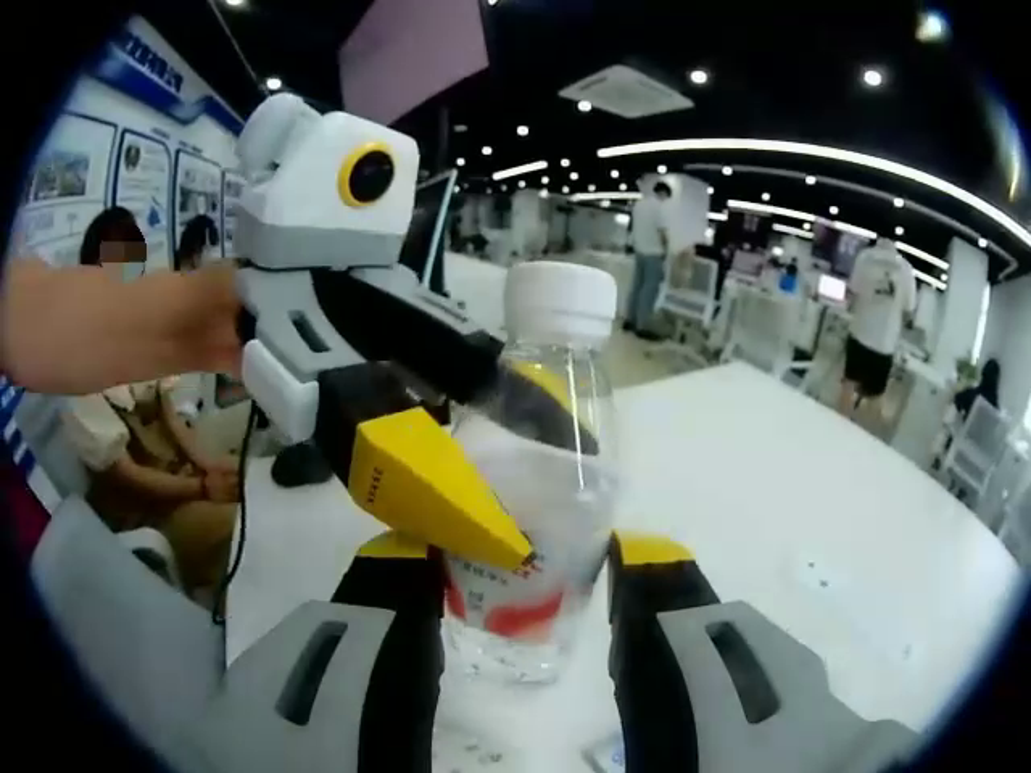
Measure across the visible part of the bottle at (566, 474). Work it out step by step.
True span ≈ 3.5 cm
Endpoints: (479, 469), (616, 477)
Apparent span = sqrt((616 - 479)^2 + (477 - 469)^2) = 137 px
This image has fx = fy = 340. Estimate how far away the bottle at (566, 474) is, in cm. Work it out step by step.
Distance from the camera = focal length * true span / apparent span = 340 * 3.5 / 137 = 8.7 cm
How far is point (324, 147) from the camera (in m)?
0.09
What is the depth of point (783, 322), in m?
1.67
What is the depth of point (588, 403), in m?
0.09
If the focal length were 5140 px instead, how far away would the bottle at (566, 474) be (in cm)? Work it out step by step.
Distance from the camera = focal length * true span / apparent span = 5140 * 3.5 / 137 = 131.3 cm
